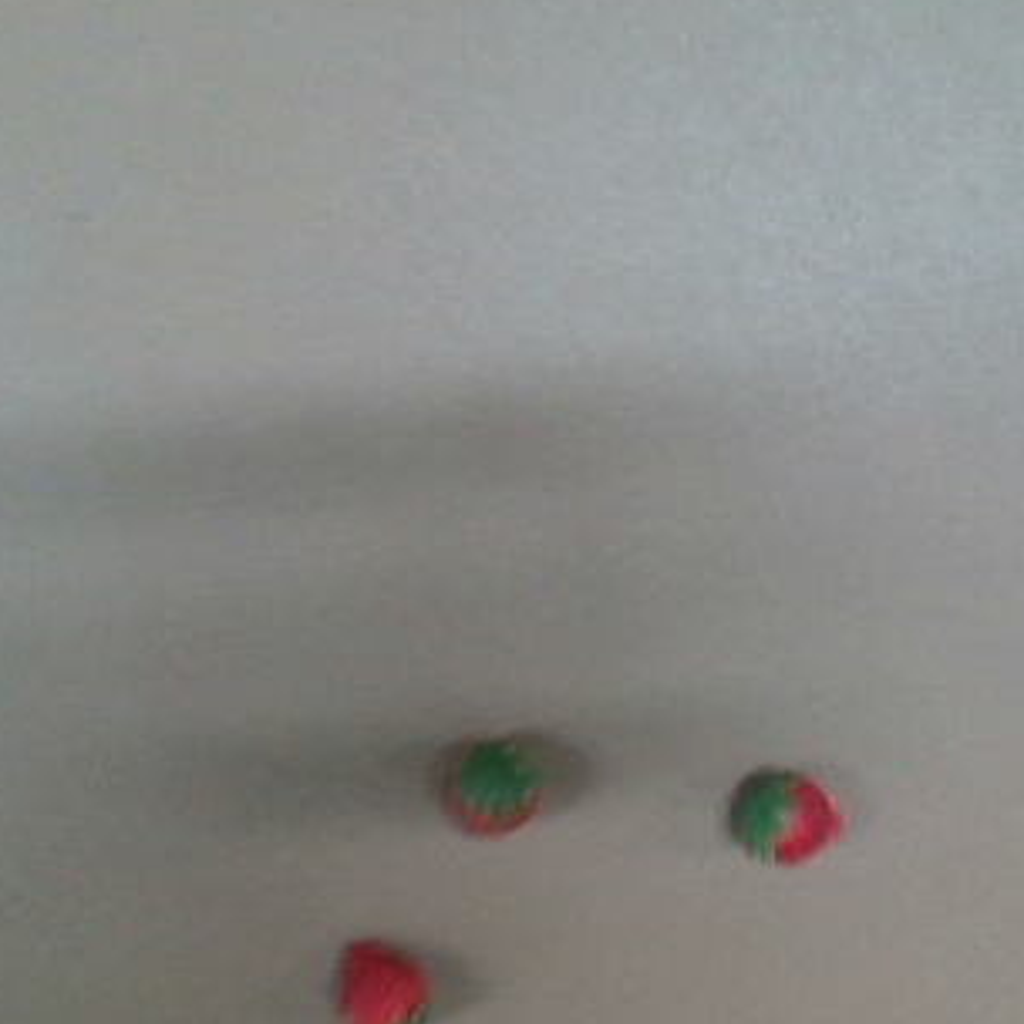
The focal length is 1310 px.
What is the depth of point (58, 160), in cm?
38.6
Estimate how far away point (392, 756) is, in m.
0.444
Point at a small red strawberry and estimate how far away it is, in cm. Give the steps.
Location: (382, 985)
Endpoints: (338, 992), (426, 992)
Size in the image = 426 - 338 = 88 px
Actual size: about 3.0 cm
Depth = focal length * actual size / size in the image = 1310 * 3.0 / 88 = 44.7 cm
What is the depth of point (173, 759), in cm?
44.2
